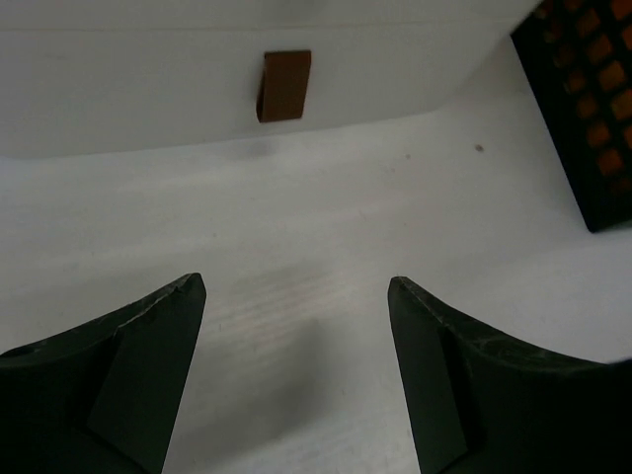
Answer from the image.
which nearer the spot at [72, 256] or the spot at [51, 450] ... the spot at [51, 450]
which nearer the spot at [557, 348] or the spot at [43, 209] ... the spot at [43, 209]
which nearer the spot at [545, 215] or the spot at [374, 380] ... the spot at [374, 380]
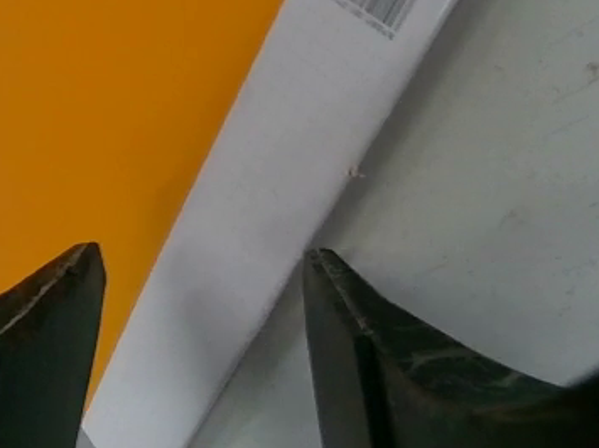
which nearer the spot at [29, 10] or the spot at [333, 398] ... the spot at [333, 398]
which nearer the spot at [248, 349] or the spot at [267, 34] ... the spot at [267, 34]
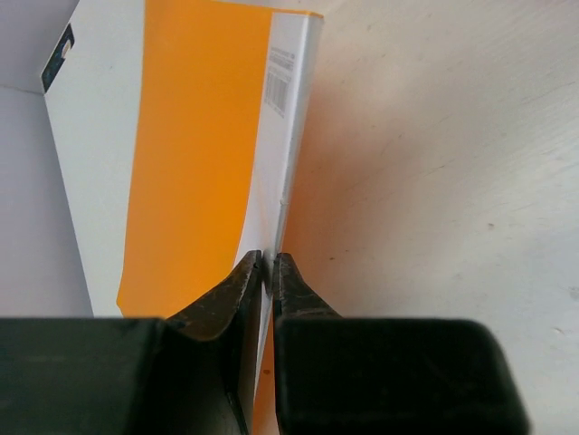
which nearer the spot at [346, 57] or the spot at [193, 317] ... the spot at [193, 317]
which nearer the spot at [14, 203] or the spot at [417, 31] ... the spot at [417, 31]
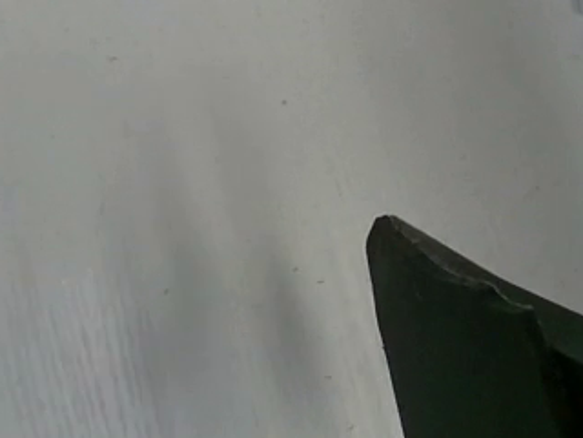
which nearer the spot at [505, 382] or the spot at [438, 123] ... the spot at [505, 382]
which nearer the spot at [469, 271] or the spot at [104, 208] ... the spot at [469, 271]
